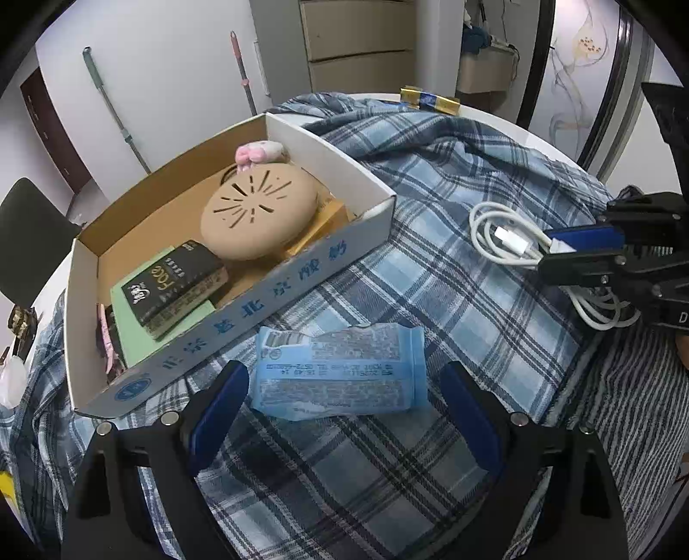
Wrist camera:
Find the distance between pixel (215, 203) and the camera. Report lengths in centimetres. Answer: 15.6 cm.
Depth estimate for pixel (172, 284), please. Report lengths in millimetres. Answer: 127 mm.
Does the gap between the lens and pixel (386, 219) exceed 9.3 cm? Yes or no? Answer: Yes.
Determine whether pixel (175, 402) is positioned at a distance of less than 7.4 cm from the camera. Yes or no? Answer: No.
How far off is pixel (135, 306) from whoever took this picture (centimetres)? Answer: 11.5 cm.
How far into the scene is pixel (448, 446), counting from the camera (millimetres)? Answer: 109 mm.
